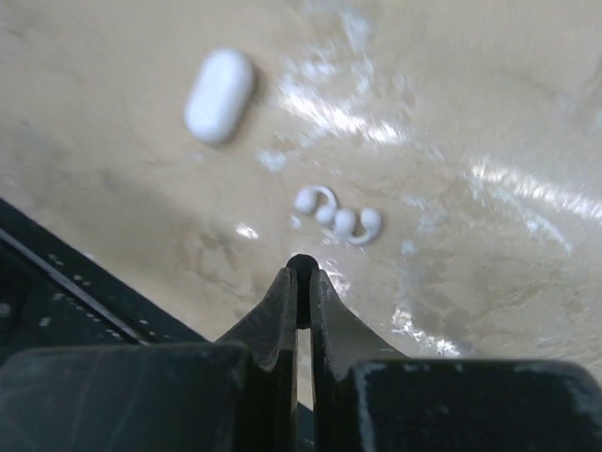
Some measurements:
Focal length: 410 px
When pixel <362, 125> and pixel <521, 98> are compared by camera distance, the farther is pixel <362, 125>.
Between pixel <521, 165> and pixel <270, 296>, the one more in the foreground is pixel <270, 296>.
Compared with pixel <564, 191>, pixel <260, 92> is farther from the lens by 8.3 cm.
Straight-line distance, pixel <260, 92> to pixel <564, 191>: 20.1 cm.
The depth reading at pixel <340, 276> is 25.7 cm.
